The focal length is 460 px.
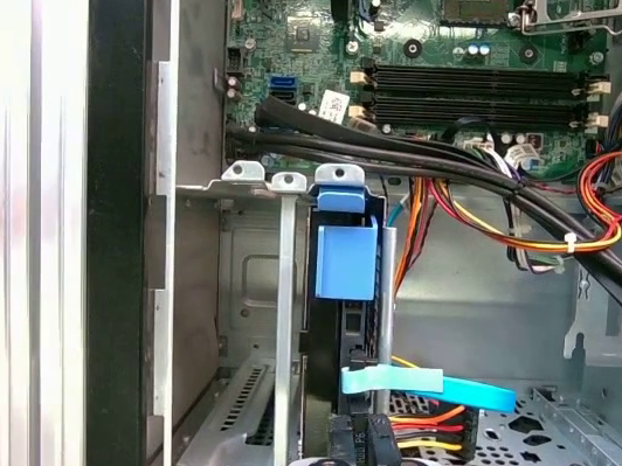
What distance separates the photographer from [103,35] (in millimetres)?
150

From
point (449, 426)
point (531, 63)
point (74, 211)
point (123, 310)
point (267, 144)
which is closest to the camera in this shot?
point (123, 310)

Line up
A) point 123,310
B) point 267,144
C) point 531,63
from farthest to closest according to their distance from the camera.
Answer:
1. point 531,63
2. point 267,144
3. point 123,310

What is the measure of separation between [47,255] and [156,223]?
0.22m

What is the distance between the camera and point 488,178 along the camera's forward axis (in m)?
0.24

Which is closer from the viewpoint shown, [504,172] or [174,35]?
[174,35]

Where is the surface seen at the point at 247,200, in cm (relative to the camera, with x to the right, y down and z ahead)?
(-4.4, -2.2, 32.2)

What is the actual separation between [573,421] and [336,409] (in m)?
0.18

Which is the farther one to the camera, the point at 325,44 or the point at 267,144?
the point at 325,44

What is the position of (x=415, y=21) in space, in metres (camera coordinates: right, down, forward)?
(0.068, -0.136, 0.296)

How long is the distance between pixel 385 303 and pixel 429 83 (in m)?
0.17

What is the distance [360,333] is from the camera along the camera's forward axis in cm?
17.2

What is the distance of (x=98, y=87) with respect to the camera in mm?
151

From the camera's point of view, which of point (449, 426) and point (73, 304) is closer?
point (449, 426)

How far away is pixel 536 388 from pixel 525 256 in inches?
4.63

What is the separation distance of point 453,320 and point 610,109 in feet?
0.57

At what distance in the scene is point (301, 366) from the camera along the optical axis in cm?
17.3

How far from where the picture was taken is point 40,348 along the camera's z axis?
0.34 meters

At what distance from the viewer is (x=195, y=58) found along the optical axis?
0.25m

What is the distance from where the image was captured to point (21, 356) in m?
0.34

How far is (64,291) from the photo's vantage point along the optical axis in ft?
1.10

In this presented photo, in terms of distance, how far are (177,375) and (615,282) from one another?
217 millimetres

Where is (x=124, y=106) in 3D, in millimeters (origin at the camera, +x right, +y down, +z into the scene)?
(-60, -40, 151)
